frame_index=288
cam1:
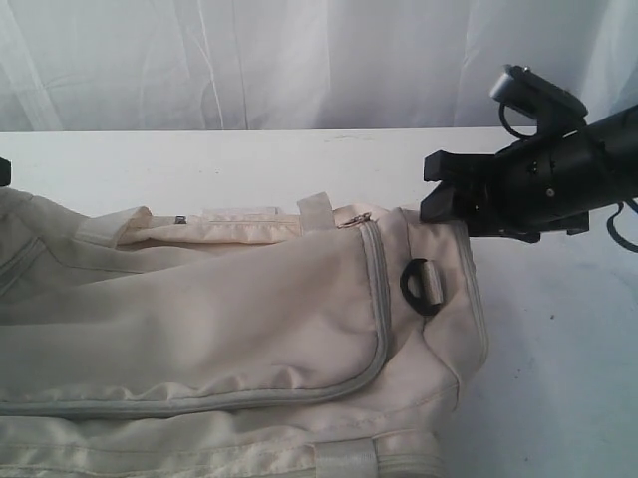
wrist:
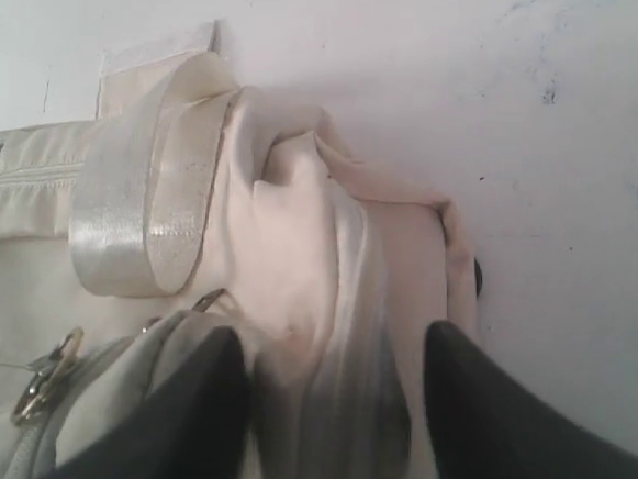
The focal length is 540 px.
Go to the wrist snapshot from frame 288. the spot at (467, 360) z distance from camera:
9.5 cm
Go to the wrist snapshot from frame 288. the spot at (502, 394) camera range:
8.5 cm
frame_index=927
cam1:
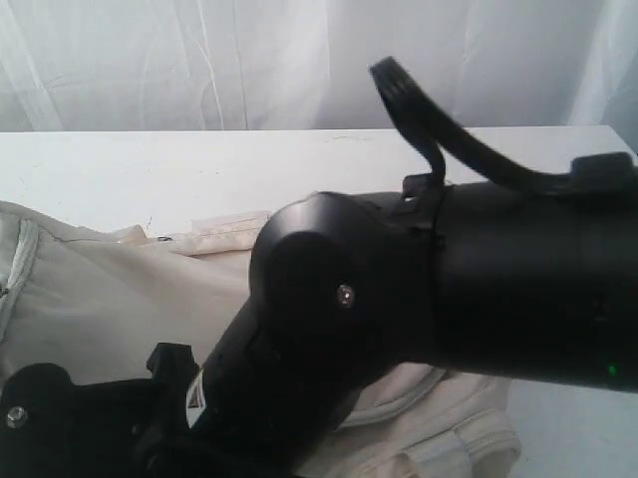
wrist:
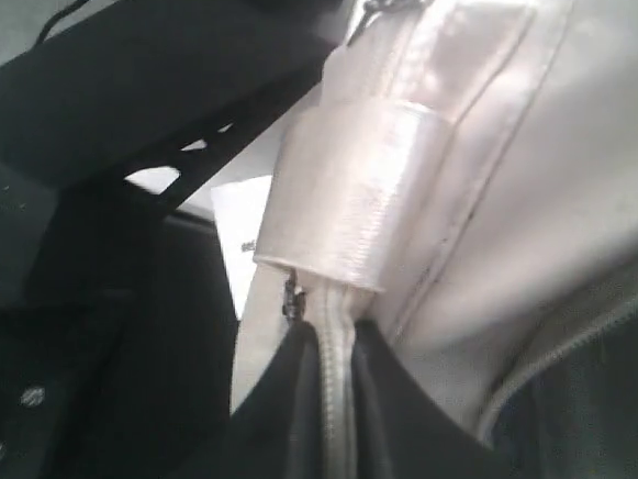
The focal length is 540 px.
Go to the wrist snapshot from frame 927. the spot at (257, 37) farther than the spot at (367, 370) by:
19.4 cm
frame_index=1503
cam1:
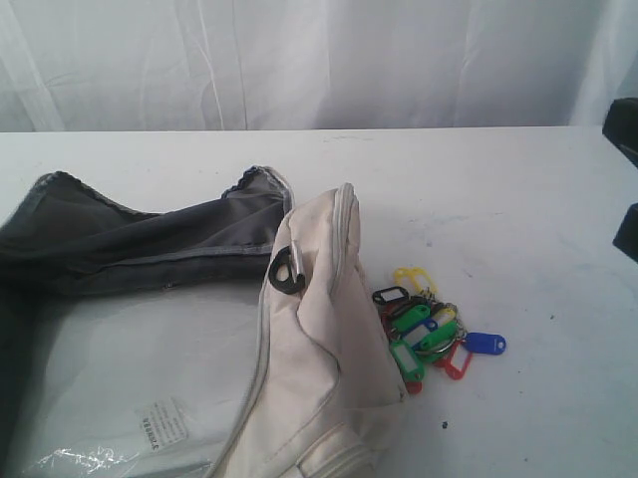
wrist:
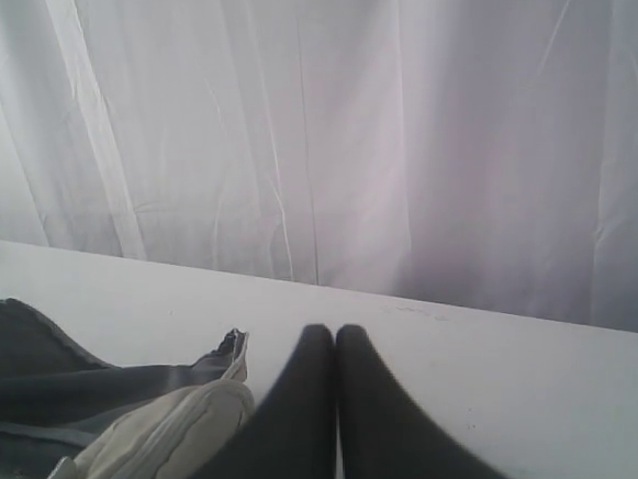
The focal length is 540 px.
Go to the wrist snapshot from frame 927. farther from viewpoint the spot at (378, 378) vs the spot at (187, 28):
The spot at (187, 28)
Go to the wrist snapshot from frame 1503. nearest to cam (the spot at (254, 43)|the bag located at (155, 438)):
The bag located at (155, 438)
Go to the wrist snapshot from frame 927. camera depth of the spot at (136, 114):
29.1 cm
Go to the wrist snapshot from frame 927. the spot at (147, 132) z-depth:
29.0 cm
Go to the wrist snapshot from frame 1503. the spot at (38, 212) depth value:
119.0 cm
